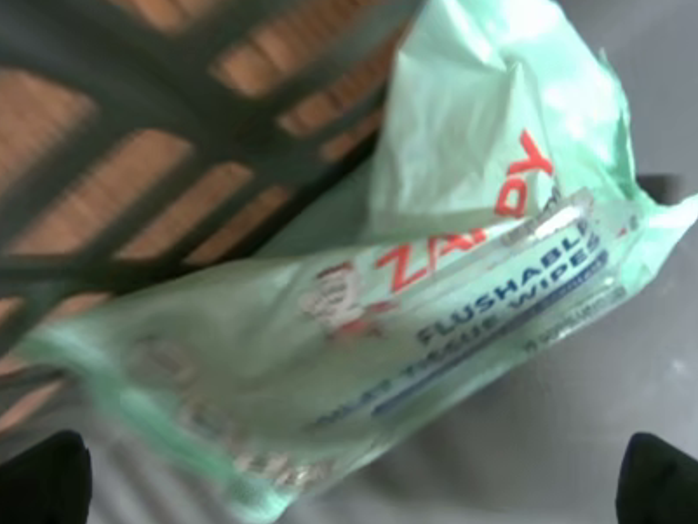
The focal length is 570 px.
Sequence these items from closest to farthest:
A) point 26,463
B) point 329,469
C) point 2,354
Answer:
point 26,463
point 2,354
point 329,469

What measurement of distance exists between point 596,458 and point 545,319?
6.0 cm

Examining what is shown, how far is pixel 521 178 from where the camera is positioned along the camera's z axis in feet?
0.270

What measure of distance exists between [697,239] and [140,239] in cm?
12.2

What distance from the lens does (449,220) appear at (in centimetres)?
8.4

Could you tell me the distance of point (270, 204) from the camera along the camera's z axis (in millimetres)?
118

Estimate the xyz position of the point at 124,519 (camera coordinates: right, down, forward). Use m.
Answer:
(-0.064, 0.074, 0.160)

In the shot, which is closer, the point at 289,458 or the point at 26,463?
the point at 26,463

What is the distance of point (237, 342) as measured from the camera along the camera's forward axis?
0.094m

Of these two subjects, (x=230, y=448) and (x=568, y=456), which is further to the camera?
(x=568, y=456)

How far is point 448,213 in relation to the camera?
3.31 inches

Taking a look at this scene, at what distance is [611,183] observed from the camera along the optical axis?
0.094m

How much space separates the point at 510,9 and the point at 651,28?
2.65 inches

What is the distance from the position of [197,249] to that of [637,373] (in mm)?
107

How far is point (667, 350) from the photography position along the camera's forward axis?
13.4cm

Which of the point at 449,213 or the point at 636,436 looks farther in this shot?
the point at 636,436

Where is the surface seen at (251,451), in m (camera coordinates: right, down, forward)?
(-0.019, 0.037, 0.108)

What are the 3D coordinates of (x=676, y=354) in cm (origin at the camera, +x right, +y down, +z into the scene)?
(7.8, 2.2, 13.4)

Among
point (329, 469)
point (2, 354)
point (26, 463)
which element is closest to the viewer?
point (26, 463)

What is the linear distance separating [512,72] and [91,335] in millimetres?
81

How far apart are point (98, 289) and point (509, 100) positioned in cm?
7.6

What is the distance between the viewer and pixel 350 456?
118 millimetres

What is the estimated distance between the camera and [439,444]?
14.5cm
